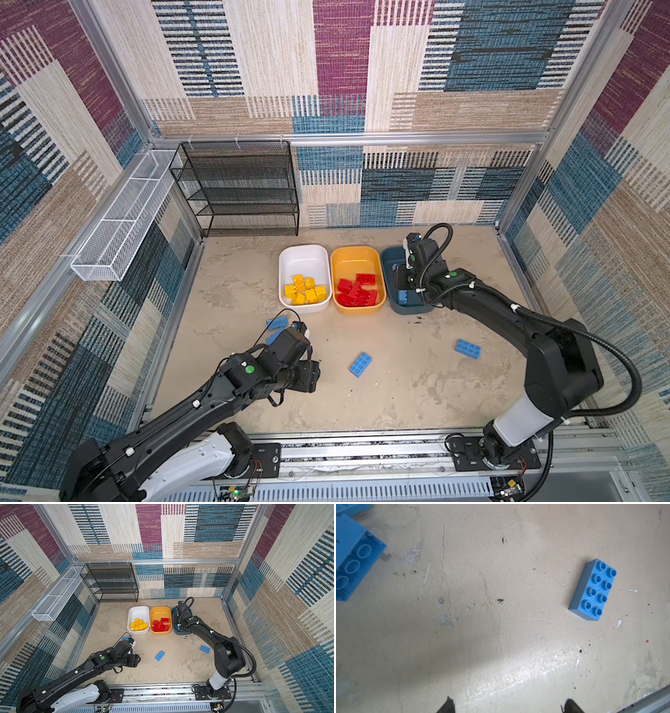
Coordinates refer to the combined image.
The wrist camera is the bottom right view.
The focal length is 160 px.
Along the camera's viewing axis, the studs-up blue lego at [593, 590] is 18.1 centimeters out.
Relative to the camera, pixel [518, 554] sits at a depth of 18.7 centimeters.
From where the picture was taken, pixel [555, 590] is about 19.3 centimeters away.
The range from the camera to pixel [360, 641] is 15.9 centimeters.
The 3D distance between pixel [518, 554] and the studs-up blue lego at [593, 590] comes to 9.5 centimeters.
